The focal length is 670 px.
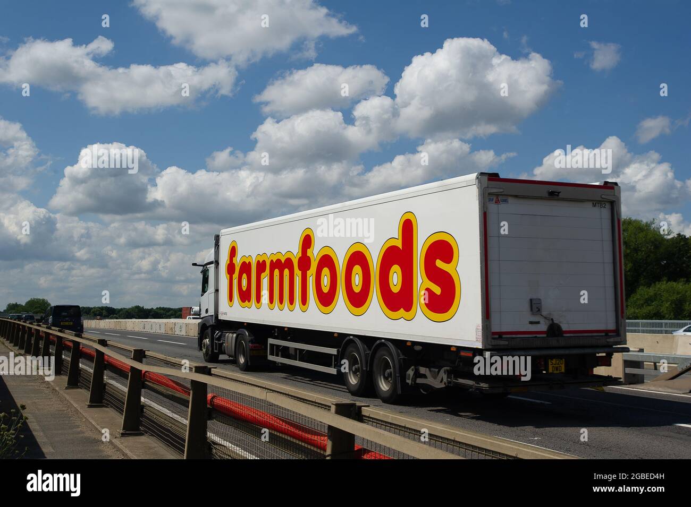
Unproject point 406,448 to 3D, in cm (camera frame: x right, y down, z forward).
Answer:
(29, 91, 312)

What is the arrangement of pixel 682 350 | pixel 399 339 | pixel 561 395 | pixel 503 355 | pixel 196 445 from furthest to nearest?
1. pixel 682 350
2. pixel 561 395
3. pixel 399 339
4. pixel 503 355
5. pixel 196 445

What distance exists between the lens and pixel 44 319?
42.7 metres

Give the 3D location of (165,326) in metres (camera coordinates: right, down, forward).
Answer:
(-14.32, 5.78, 52.91)

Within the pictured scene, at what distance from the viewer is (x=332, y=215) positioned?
1366cm

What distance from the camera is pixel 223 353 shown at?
2009 centimetres

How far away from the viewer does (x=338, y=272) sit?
13445 millimetres

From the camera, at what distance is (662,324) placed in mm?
34875

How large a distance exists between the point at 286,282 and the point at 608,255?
7.49 meters

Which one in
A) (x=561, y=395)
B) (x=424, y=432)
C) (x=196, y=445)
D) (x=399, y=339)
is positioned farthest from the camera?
(x=561, y=395)

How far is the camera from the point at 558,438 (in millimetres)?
9086

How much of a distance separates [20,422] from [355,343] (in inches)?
300

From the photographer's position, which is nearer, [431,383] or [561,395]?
[431,383]

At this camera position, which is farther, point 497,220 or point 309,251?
point 309,251

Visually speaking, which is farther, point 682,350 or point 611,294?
point 682,350

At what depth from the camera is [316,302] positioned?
1431cm

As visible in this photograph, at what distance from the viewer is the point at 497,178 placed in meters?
9.89

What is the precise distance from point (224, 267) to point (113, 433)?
1192 cm

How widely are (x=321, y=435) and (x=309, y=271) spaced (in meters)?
10.3

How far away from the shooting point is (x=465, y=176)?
1005cm

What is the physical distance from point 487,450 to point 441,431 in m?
0.32

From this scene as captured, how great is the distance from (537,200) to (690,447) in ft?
13.3

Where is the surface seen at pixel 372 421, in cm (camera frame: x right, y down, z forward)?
(16, 100, 396)
